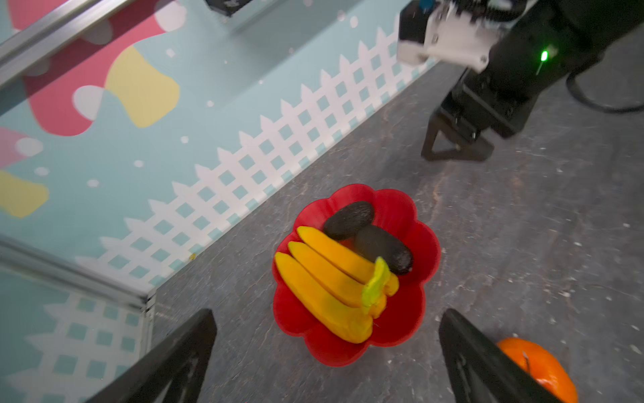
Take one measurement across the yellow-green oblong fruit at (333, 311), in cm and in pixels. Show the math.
Actual size ≈ 16.2 cm
Edge pixels: (277, 268), (368, 337)
Apparent size = √((368 - 277)² + (337 - 268)²) = 114 px
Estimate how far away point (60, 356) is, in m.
0.395
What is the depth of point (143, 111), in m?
0.422
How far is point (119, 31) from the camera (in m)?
0.364
